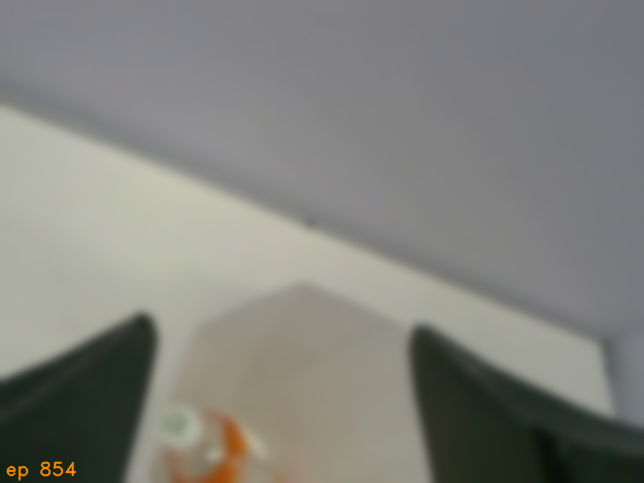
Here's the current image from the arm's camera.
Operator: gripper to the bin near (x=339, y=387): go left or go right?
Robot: It's right for the bin near (x=339, y=387).
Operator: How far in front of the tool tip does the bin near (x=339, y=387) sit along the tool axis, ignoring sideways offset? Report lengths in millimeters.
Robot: 119 mm.
